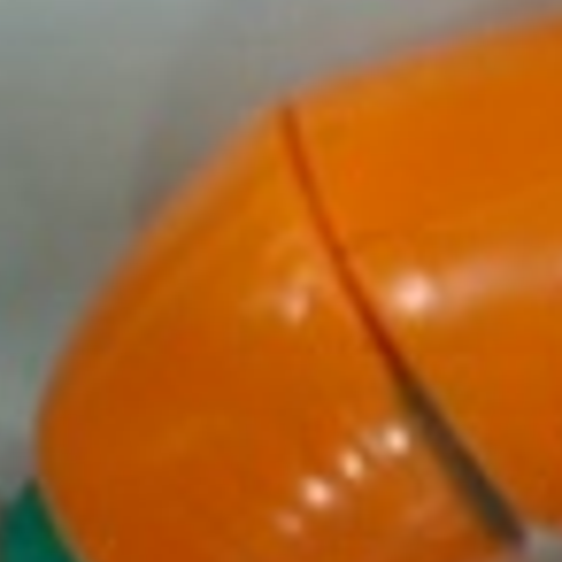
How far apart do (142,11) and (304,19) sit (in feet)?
0.042

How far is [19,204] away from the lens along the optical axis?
101 mm

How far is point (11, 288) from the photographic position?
0.104m

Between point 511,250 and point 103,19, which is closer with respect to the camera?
point 511,250

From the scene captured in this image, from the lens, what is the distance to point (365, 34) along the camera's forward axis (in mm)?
94

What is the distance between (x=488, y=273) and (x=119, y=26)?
40 millimetres

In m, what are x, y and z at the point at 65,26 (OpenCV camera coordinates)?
(-0.017, -0.020, 0.095)

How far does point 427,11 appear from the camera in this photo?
93mm

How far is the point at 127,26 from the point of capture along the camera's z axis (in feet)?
0.310

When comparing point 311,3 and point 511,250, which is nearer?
point 511,250

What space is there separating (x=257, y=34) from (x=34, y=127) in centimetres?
2.0

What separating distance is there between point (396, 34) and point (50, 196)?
32 mm

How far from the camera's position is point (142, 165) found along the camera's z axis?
9.9 cm

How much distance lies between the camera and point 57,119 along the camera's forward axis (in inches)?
3.85

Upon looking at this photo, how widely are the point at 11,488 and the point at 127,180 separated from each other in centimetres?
3.3

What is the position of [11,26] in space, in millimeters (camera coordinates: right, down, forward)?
(-22, -20, 95)

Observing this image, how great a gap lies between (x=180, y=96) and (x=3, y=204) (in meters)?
0.019

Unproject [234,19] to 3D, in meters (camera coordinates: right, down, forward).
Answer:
(-0.004, -0.021, 0.094)

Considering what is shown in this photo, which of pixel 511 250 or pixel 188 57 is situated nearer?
pixel 511 250

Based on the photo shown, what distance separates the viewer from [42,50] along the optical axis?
95 mm

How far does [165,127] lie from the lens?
98mm
